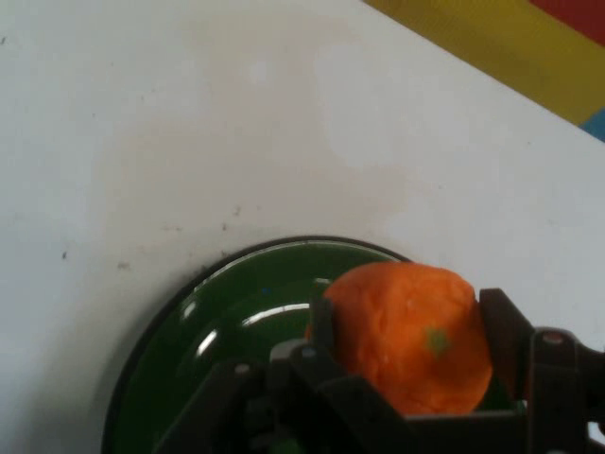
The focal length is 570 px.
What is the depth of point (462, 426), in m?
0.110
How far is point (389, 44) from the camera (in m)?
0.438
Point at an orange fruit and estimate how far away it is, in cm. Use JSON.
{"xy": [408, 325], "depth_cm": 16.3}
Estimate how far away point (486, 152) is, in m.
0.430
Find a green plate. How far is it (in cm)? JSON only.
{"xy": [247, 305], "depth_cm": 31.9}
